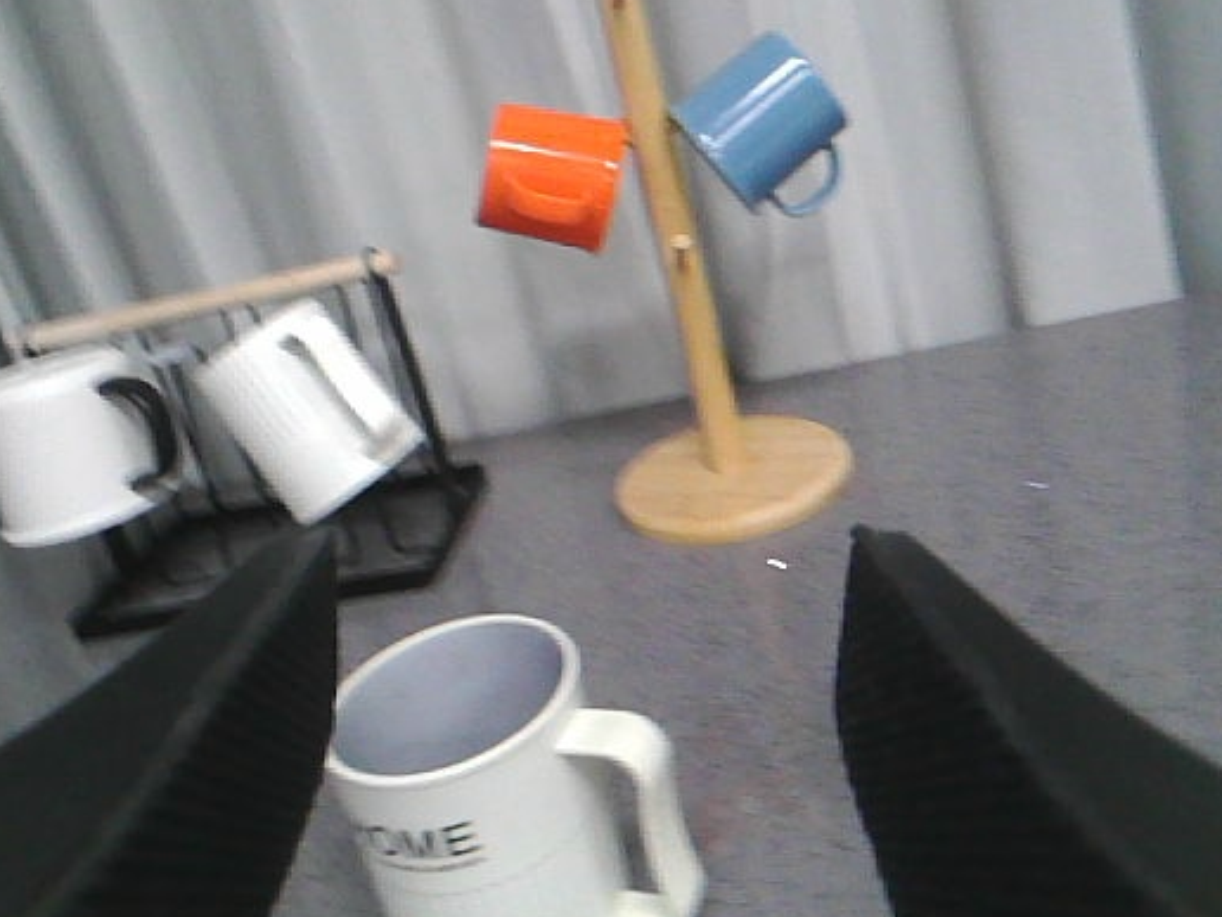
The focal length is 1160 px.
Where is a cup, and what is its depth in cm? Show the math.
Pixel: (766, 110)
Edge pixels: (721, 176), (827, 89)
Size in pixels = sqrt((827 - 721)^2 + (176 - 89)^2) = 137 px
Real size: about 6.9 cm
Depth = focal length * real size / size in pixels = 1160 * 6.9 / 137 = 58.4 cm
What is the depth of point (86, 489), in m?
0.659
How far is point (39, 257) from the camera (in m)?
0.867
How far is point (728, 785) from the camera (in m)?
0.442
